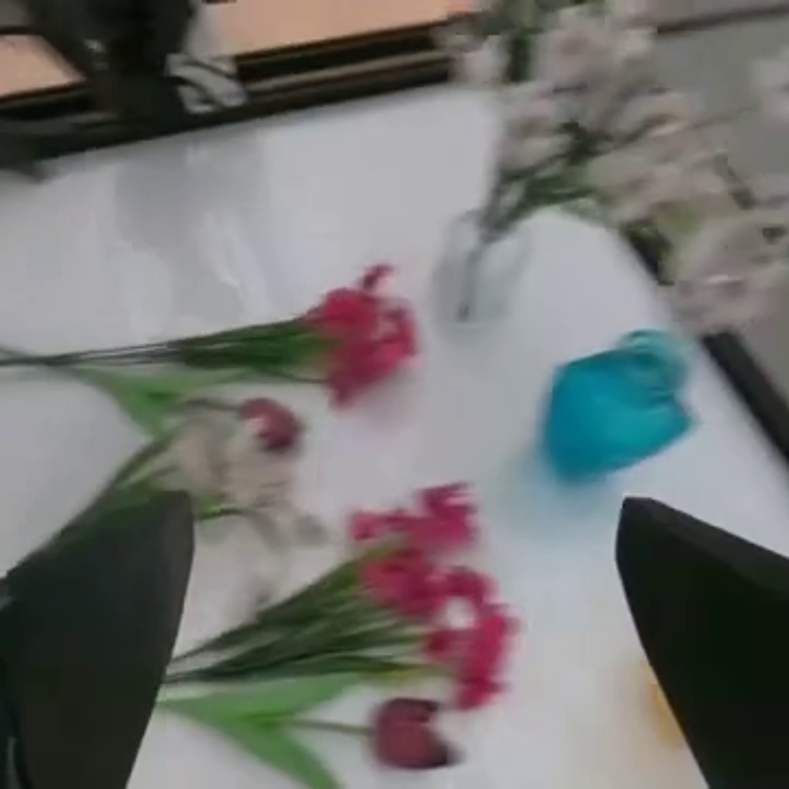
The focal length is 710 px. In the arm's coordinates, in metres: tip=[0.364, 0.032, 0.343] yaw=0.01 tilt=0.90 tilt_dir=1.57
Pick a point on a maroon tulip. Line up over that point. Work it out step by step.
Maroon tulip: at (408, 746)
Spot straight below the gripper: (360, 738)
Gap right in the image ≈ 0.026 m
Gap up in the image ≈ -0.006 m
Image right, in the arm's axes = (cos(yaw), sin(yaw)) = (cos(0.01), sin(0.01)) = (1.000, 0.010)
Image up, in the arm's axes = (-sin(yaw), cos(yaw)) = (-0.010, 1.000)
Move = gap right * image right + gap up * image up = 0.026 * (1.000, 0.010) + (-0.006) * (-0.010, 1.000) = (0.026, -0.006) m
Target = tip + move = (0.364, 0.032) + (0.026, -0.006) = (0.390, 0.026) m
Length of the move = sqrt(0.026^2 + (-0.006)^2) = 0.027 m
Lined up already (within 0.02 m)? 0.027 >= 0.02, so no
